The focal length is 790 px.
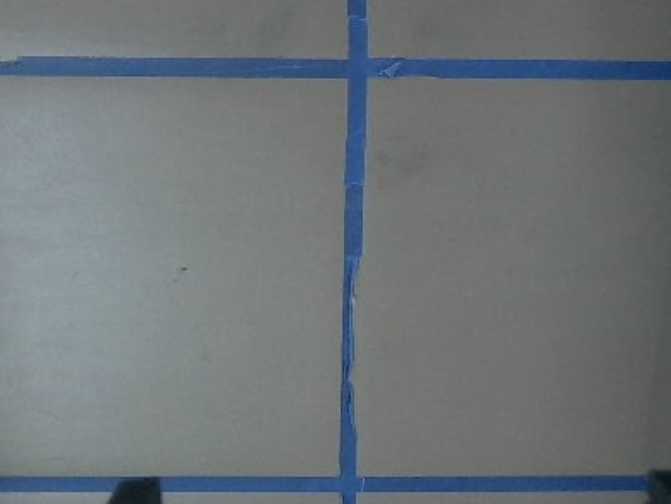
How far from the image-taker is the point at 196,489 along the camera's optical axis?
0.471 metres

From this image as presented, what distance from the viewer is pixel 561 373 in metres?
0.455

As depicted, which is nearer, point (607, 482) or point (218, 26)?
point (218, 26)

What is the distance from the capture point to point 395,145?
1.379ft

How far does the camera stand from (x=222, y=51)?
1.334 feet

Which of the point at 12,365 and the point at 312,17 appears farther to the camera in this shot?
the point at 12,365

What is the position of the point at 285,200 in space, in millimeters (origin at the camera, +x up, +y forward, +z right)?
(28, 427, -27)

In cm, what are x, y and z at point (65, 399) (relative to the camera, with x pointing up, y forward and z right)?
(-8.3, 45.6, -15.3)

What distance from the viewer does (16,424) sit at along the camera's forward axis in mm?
459

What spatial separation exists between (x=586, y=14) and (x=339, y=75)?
0.132 metres

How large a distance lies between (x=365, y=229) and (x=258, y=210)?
0.194 ft

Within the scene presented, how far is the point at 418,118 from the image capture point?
0.417 m

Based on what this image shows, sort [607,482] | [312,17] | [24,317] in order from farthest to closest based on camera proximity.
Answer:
[607,482]
[24,317]
[312,17]

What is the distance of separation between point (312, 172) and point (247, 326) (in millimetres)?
94

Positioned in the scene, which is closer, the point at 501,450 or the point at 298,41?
the point at 298,41

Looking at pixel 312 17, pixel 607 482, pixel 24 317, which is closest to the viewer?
pixel 312 17

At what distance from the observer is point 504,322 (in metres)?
0.446

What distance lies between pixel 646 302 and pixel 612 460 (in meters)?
0.098

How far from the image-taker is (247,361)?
1.479 ft

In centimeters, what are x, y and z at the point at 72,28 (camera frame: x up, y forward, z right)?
(11.5, 40.3, -13.5)

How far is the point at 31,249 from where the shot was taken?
43.3 cm

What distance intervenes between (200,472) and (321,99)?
0.742 feet
